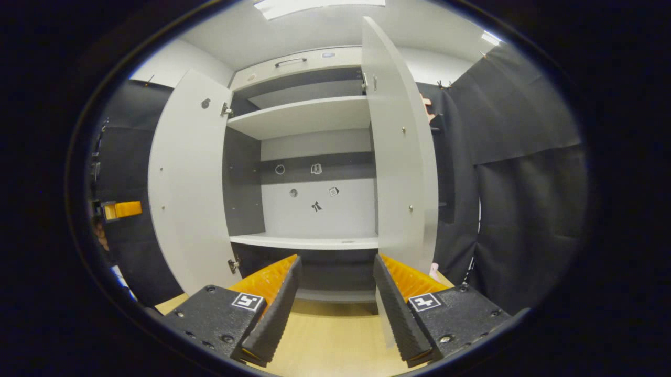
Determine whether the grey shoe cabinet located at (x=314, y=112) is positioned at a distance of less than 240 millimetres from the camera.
No
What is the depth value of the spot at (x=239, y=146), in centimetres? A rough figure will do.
Approx. 50 centimetres
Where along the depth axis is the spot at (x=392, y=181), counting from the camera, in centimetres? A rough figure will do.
Approx. 24 centimetres
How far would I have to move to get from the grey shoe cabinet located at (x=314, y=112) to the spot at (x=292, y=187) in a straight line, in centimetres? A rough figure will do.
Approx. 35 centimetres
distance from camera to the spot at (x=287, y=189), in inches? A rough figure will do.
Approx. 26 inches
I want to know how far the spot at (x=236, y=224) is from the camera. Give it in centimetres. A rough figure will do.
Approx. 48 centimetres
